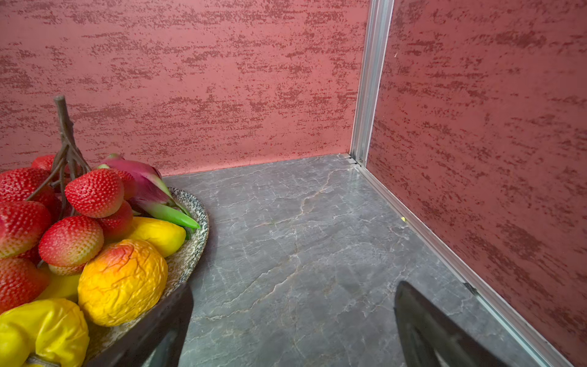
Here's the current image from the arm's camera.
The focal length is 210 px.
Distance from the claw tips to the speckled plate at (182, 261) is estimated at 8.0 in.
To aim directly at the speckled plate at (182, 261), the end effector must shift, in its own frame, down.
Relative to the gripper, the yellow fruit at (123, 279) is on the left.
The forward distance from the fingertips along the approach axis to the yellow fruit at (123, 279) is 2.3 in.
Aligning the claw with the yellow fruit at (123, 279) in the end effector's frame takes 5.6 in to the left and 2.4 in down.
